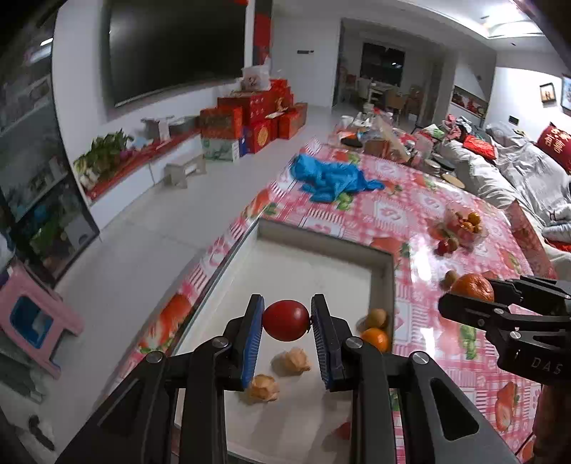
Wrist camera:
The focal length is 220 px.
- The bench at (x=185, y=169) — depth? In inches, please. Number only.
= 56.9
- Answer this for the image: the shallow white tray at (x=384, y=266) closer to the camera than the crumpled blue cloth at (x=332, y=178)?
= Yes.
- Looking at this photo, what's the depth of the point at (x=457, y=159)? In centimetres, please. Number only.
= 161.2
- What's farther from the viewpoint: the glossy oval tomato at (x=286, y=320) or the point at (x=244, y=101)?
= point at (x=244, y=101)
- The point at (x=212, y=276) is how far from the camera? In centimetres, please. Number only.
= 27.6
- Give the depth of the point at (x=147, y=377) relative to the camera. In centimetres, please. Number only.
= 5.3
